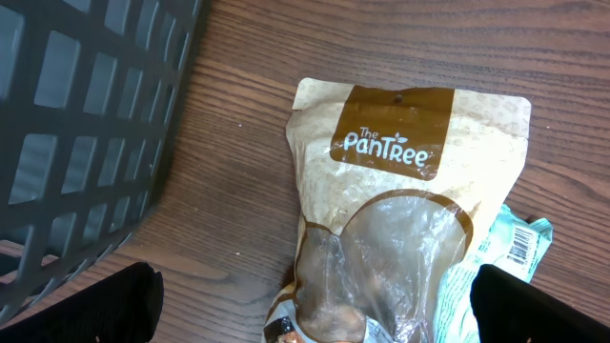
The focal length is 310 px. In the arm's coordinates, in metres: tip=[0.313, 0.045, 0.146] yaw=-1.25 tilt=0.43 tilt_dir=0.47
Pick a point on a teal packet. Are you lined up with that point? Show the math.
Teal packet: at (513, 247)
Spot straight below the gripper: (315, 218)
Offset right in the image: about 0.139 m
Offset up in the image: about -0.021 m
Image right, in the arm's axes = (cos(yaw), sin(yaw)) = (cos(-1.25), sin(-1.25)) = (0.315, -0.949)
Image up, in the arm's axes = (-sin(yaw), cos(yaw)) = (0.949, 0.315)
Move = offset right * image right + offset up * image up = 0.139 * (0.315, -0.949) + (-0.021) * (0.949, 0.315) = (0.024, -0.139) m
Goal = tip + move = (0.313, 0.045) + (0.024, -0.139) = (0.337, -0.094) m
Distance to move = sqrt(0.024^2 + (-0.139)^2) = 0.141 m
Lined up (within 0.02 m)? 0.141 >= 0.02, so no
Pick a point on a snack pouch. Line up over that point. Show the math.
Snack pouch: at (410, 153)
Spot straight below the gripper: (315, 218)
Offset right in the image: about 0.059 m
Offset up in the image: about 0.044 m
Image right, in the arm's axes = (cos(yaw), sin(yaw)) = (cos(-1.25), sin(-1.25)) = (0.315, -0.949)
Image up, in the arm's axes = (-sin(yaw), cos(yaw)) = (0.949, 0.315)
Move = offset right * image right + offset up * image up = 0.059 * (0.315, -0.949) + 0.044 * (0.949, 0.315) = (0.060, -0.042) m
Goal = tip + move = (0.313, 0.045) + (0.060, -0.042) = (0.373, 0.003) m
Distance to move = sqrt(0.060^2 + (-0.042)^2) = 0.073 m
Lined up already (within 0.02 m)? 0.073 >= 0.02, so no
